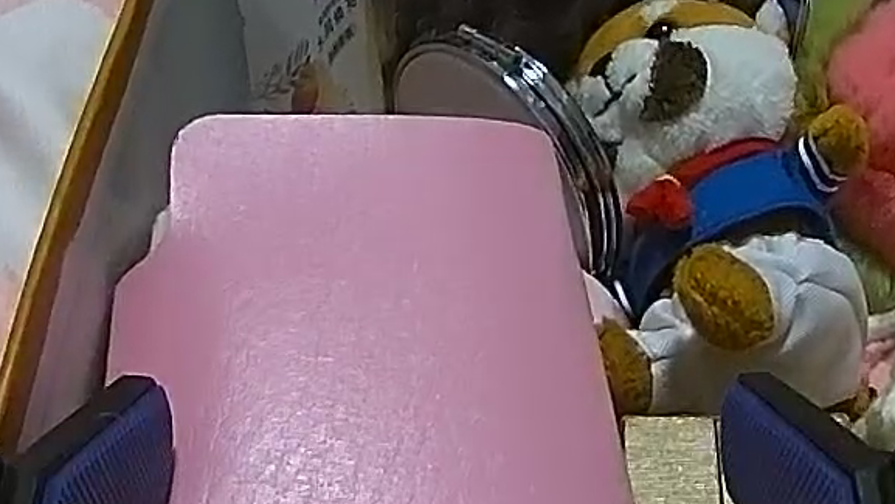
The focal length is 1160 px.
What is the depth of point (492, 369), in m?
0.173
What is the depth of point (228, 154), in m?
0.199
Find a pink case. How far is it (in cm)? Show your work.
Position in the image: (355, 303)
Endpoints: (110, 363), (599, 363)
Span in the image = 599 - 110 = 489 px
Real span ≈ 7.6 cm
Distance from the camera = focal length * real span / span in the image = 1160 * 7.6 / 489 = 18.0 cm
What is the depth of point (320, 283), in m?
0.183
